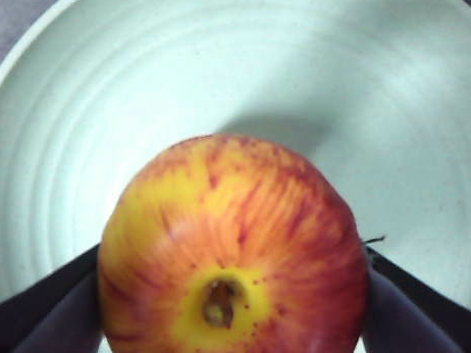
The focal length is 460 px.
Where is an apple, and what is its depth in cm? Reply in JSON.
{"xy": [231, 262], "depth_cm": 9.9}
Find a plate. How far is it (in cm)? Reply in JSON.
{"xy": [309, 42], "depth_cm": 15.7}
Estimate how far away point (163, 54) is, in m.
0.157
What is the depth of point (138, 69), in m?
0.158
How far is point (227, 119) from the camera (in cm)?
16.4
